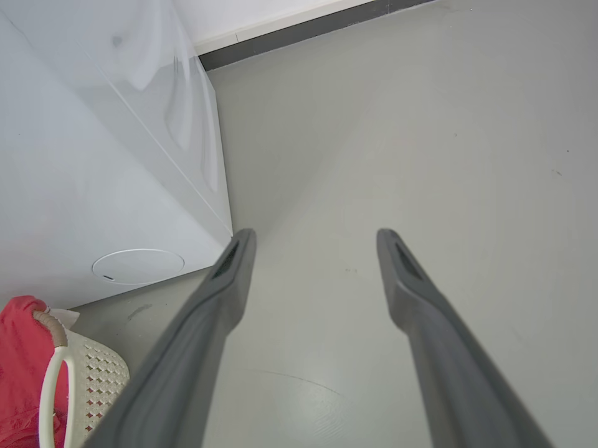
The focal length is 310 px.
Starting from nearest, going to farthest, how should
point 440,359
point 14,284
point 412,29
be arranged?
1. point 440,359
2. point 14,284
3. point 412,29

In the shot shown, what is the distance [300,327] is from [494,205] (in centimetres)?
34.2

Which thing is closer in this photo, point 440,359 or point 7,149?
point 440,359

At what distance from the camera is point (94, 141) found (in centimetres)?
25.2

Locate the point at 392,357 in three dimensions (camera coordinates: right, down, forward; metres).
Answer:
(0.119, 0.169, 0.387)

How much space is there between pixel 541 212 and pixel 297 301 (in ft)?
1.240

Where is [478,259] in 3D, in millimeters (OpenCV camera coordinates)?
(250, 49, 420)

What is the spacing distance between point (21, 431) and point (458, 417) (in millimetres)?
540

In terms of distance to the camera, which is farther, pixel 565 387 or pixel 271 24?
pixel 271 24

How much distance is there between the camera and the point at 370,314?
0.419 m

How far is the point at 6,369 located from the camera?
14.99 inches

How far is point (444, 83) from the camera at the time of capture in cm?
60.4

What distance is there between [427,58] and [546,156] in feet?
1.084

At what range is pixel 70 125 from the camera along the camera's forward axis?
0.772 ft

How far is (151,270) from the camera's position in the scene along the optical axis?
0.444 metres

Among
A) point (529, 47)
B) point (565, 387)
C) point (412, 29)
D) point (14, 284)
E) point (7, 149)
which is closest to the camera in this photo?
point (7, 149)

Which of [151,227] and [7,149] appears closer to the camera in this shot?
[7,149]

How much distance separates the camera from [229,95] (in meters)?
0.745

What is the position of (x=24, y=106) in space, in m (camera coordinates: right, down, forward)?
(-0.191, -0.082, 0.215)

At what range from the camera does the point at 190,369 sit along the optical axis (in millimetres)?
67

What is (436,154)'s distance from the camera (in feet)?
1.714

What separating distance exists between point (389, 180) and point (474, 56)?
0.372 metres

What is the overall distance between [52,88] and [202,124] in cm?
35.3
